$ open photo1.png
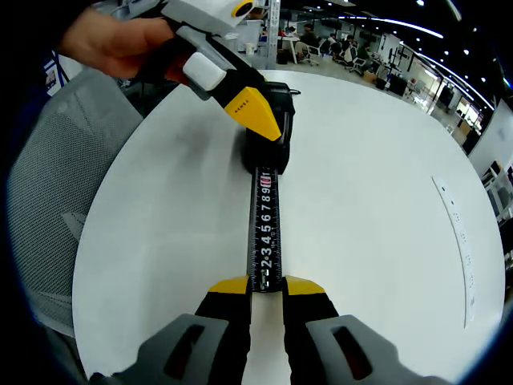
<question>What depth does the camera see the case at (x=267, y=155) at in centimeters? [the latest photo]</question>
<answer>16.7 cm.</answer>
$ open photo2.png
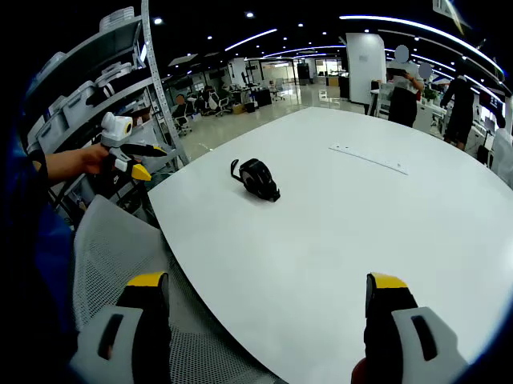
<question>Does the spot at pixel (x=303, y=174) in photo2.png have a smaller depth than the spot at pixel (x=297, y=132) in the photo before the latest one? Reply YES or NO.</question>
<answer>NO.</answer>
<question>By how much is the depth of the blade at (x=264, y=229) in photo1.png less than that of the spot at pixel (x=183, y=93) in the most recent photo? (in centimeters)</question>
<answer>468.2 cm.</answer>
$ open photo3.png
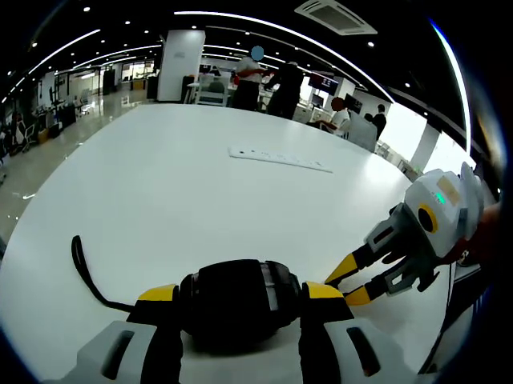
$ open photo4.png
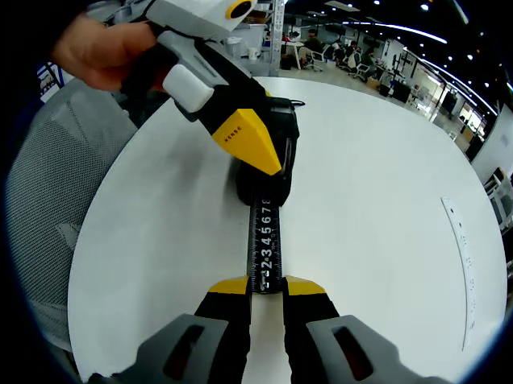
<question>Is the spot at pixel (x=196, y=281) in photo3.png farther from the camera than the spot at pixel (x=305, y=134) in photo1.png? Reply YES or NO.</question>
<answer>NO.</answer>
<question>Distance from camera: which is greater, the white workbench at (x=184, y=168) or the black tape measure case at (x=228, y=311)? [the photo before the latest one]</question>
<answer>The white workbench.</answer>
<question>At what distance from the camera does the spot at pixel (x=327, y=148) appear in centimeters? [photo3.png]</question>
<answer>62.6 cm.</answer>
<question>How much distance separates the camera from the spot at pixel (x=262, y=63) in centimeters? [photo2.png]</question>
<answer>497.4 cm.</answer>
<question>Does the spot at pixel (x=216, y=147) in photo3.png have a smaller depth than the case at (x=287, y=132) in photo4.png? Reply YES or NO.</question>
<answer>NO.</answer>
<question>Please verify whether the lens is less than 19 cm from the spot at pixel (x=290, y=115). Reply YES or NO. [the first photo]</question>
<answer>YES.</answer>
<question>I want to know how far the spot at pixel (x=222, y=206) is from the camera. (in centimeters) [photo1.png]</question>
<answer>16.5 cm.</answer>
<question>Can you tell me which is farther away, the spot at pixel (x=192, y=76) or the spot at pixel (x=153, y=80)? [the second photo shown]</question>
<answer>The spot at pixel (x=192, y=76).</answer>
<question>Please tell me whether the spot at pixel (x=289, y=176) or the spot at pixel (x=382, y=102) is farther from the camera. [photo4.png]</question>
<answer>The spot at pixel (x=382, y=102).</answer>
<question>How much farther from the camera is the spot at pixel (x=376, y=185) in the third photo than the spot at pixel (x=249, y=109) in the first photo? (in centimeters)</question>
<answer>38.6 cm.</answer>
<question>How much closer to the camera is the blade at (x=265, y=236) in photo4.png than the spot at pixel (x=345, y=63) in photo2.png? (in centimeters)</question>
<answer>356.1 cm.</answer>
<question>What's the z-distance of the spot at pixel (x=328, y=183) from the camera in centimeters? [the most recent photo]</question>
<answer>18.6 cm.</answer>
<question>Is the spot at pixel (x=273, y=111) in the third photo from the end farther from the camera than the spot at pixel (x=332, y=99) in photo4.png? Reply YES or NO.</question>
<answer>YES.</answer>
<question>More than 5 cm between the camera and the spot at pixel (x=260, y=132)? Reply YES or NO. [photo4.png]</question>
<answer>YES.</answer>
